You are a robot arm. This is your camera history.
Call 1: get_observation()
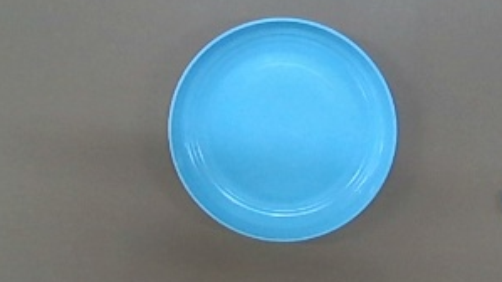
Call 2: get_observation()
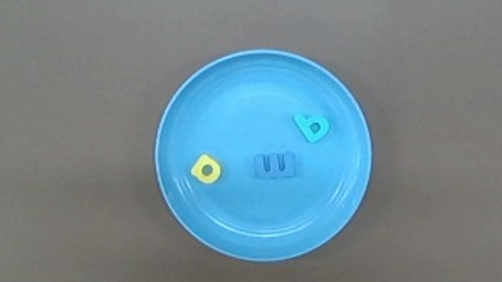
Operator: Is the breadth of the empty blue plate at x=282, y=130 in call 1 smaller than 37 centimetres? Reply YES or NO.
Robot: YES.
